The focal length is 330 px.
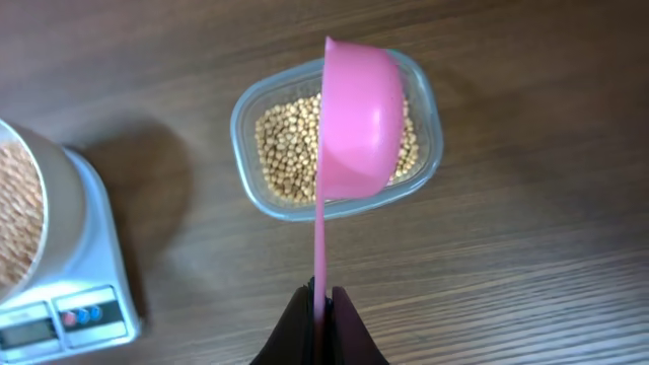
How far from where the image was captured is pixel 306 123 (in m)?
0.284

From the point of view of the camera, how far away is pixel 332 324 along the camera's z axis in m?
0.071

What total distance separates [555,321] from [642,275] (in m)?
0.088

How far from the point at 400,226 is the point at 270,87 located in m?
0.176

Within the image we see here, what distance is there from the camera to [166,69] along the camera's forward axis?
0.345m

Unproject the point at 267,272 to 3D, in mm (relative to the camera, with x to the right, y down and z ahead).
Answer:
(-54, 91, 330)

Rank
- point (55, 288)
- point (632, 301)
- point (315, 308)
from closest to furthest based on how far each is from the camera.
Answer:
1. point (315, 308)
2. point (632, 301)
3. point (55, 288)

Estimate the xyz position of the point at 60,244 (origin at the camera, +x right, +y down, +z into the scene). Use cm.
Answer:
(-20.9, 5.0, 26.1)

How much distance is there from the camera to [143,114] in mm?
346

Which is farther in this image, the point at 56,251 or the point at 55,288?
the point at 55,288

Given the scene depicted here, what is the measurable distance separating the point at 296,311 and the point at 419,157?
22.4 cm

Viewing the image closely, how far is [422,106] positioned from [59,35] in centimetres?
39.3

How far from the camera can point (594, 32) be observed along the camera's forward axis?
0.309 m

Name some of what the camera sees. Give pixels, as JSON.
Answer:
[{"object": "clear rounded-rectangular plastic tub", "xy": [235, 126]}, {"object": "pink plastic scoop", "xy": [360, 117]}]

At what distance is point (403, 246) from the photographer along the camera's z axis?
31.9 cm

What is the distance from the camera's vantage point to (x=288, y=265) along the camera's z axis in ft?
1.077

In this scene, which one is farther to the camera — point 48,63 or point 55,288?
point 48,63

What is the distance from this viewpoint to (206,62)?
13.43 inches
